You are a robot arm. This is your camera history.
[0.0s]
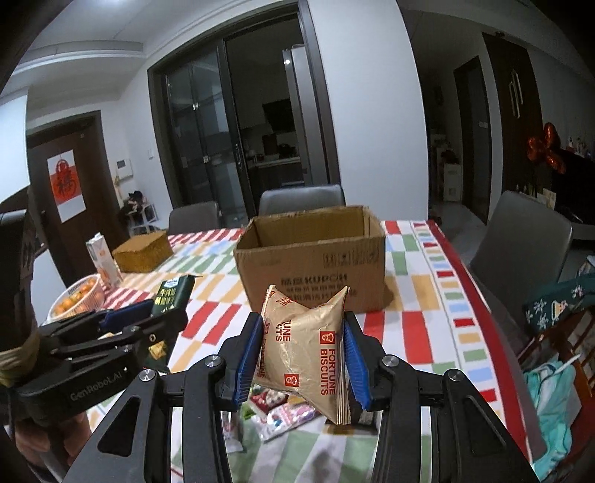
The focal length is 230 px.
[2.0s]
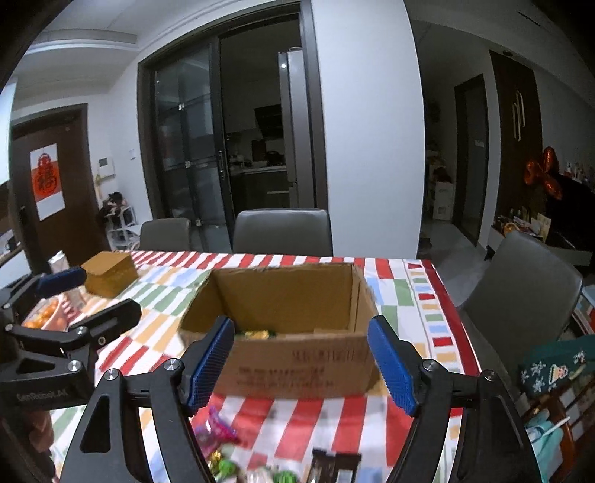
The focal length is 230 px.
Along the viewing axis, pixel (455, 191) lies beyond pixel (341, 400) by 2.427m.
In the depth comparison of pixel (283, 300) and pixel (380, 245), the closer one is pixel (283, 300).
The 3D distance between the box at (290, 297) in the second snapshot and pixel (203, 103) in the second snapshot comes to 1.699m.
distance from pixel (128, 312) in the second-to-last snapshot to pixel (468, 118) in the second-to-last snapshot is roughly 3.837m
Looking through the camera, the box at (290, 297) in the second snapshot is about 0.371m away.
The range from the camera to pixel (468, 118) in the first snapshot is 2.176m.
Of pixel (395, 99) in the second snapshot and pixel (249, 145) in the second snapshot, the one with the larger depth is pixel (249, 145) in the second snapshot.
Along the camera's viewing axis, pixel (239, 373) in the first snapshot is 0.073m out.
